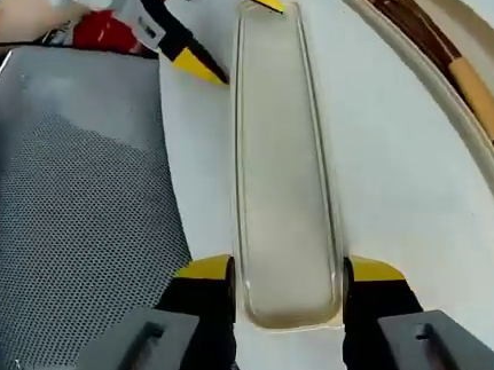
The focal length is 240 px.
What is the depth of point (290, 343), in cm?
12.4
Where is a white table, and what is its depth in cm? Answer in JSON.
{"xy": [409, 203], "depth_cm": 11.2}
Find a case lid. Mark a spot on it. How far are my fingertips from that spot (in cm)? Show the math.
Where the fingertips would meet: pixel (303, 250), depth ≈ 12.8 cm
Case lid: pixel (281, 170), depth ≈ 13.8 cm
Ahead = object depth - fingertip depth = 13.8 - 12.8 = 1.0 cm
Right of the fingertips ≈ -1.2 cm
Down from the fingertips ≈ -4.5 cm
Total distance = √(ahead² + right² + down²) = √(1.0² + (-1.2)² + (-4.5)²) = 4.8 cm
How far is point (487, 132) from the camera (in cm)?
8.3
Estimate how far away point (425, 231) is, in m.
0.103
